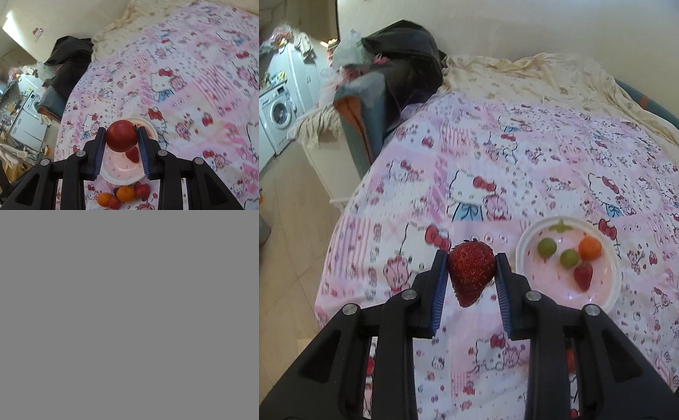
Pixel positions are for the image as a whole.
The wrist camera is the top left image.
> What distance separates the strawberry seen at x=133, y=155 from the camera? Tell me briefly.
1.0 feet, roughly.
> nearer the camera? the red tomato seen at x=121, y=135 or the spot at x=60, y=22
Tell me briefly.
The red tomato seen at x=121, y=135, I think.
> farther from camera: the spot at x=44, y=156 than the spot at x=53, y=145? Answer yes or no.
no
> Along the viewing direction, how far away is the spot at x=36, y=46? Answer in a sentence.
I'd estimate 4.0 feet.
